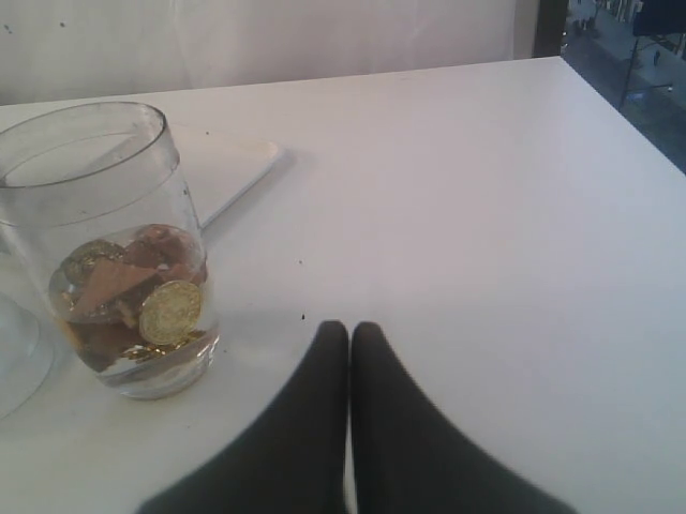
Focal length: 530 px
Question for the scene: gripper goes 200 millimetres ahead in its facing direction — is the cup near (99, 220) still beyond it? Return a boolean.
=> False
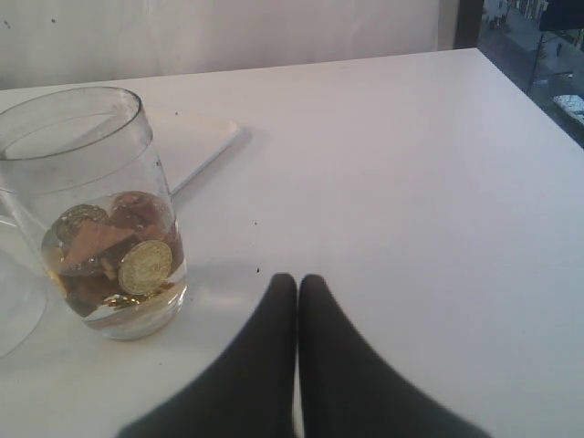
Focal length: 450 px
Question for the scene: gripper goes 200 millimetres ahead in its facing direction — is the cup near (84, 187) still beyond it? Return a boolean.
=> False
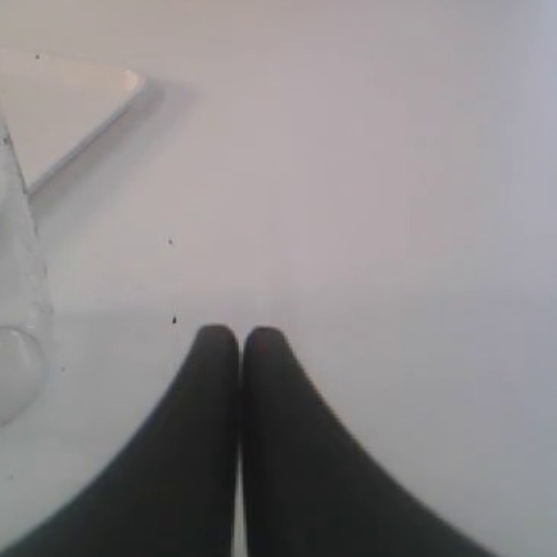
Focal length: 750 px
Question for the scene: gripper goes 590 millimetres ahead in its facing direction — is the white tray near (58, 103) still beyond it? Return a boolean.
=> False
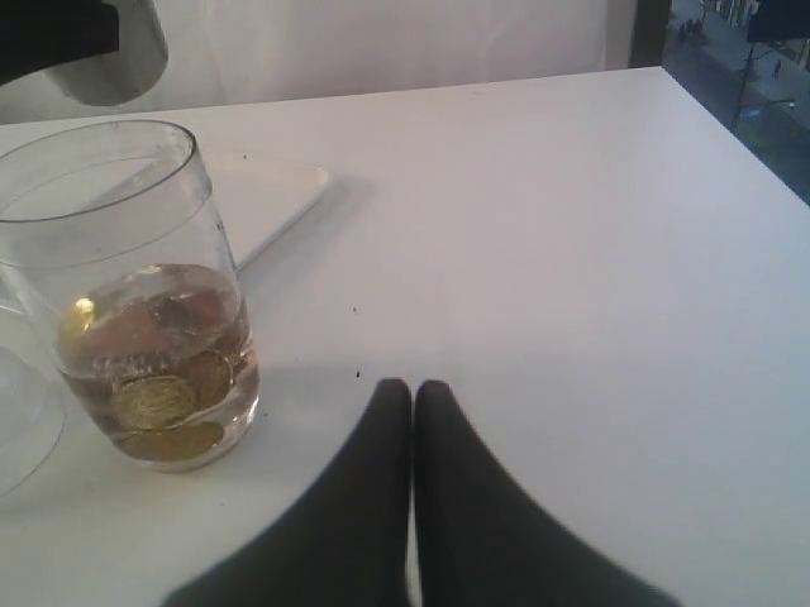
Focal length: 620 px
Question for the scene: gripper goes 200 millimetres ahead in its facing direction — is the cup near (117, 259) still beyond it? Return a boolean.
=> False
